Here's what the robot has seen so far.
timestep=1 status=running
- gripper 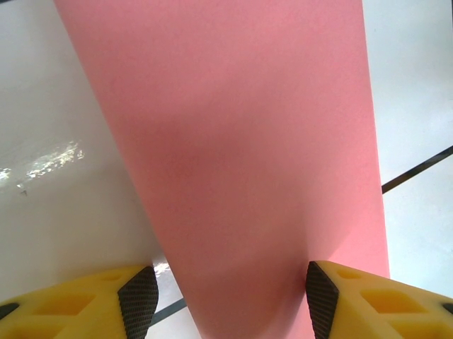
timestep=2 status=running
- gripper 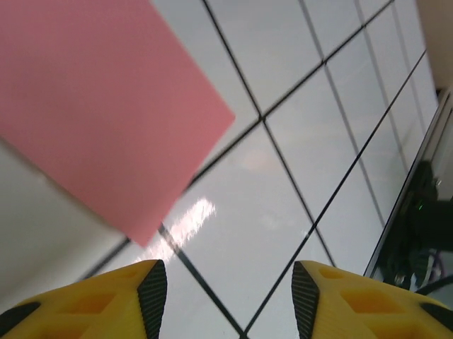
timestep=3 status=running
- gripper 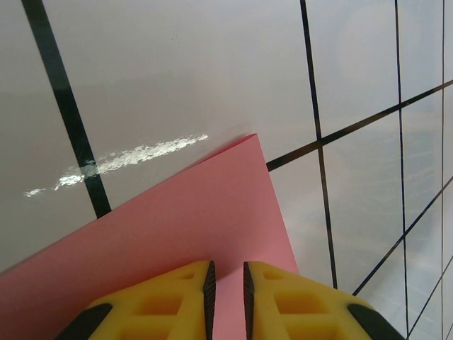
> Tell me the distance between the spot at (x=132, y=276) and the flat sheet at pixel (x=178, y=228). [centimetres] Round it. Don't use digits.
two centimetres
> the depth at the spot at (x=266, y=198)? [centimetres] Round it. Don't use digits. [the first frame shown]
nine centimetres
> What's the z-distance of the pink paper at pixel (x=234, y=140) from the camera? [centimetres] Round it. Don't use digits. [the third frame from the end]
eight centimetres
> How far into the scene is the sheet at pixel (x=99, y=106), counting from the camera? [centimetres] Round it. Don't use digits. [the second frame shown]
thirteen centimetres
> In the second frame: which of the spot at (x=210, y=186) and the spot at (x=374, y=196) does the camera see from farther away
the spot at (x=374, y=196)
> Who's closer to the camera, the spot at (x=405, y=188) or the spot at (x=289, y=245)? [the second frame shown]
the spot at (x=289, y=245)
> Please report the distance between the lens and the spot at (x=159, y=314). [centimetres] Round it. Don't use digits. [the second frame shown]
nine centimetres
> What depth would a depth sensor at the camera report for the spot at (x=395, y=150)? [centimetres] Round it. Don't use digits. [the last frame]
nineteen centimetres
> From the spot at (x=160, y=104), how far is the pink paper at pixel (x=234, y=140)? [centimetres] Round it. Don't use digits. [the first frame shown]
two centimetres
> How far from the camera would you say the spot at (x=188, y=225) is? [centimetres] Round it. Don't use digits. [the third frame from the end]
nine centimetres
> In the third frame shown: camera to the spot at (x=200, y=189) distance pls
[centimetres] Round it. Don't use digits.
nine centimetres
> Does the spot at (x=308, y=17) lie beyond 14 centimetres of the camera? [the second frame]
yes
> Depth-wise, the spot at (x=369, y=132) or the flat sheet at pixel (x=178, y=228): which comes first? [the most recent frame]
the flat sheet at pixel (x=178, y=228)
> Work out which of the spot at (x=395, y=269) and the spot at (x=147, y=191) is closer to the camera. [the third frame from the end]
the spot at (x=147, y=191)
